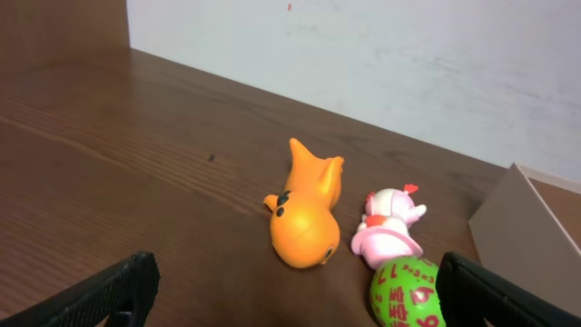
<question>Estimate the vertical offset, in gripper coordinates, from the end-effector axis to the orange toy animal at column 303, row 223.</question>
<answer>85 millimetres down</answer>
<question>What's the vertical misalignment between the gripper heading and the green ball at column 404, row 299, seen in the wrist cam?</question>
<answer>115 millimetres down</answer>
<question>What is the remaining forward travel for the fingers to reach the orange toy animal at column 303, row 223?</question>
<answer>135 millimetres</answer>
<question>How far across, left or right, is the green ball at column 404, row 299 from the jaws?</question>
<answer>84 millimetres to the right</answer>
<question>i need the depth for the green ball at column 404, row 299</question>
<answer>219 millimetres</answer>
